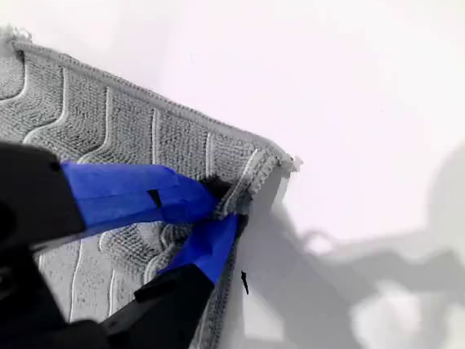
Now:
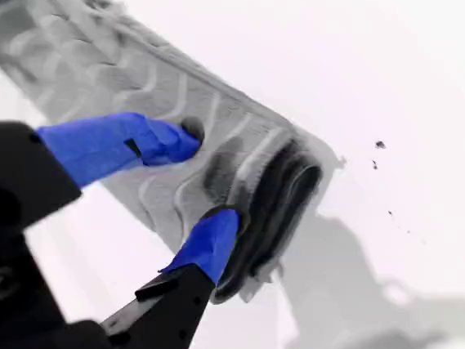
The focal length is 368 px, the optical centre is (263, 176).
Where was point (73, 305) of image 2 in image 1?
out of view
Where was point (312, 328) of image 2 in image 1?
out of view
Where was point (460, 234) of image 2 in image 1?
out of view
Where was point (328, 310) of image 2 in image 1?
out of view
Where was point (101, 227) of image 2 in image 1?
out of view
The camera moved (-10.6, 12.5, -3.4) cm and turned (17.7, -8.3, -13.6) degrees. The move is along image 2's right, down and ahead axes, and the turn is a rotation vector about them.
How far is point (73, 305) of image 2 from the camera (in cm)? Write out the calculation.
In image 1: out of view, so can't triangulate
Estimated depth ≈ 32.9 cm
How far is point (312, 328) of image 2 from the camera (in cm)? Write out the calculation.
In image 1: out of view, so can't triangulate
Estimated depth ≈ 19.5 cm
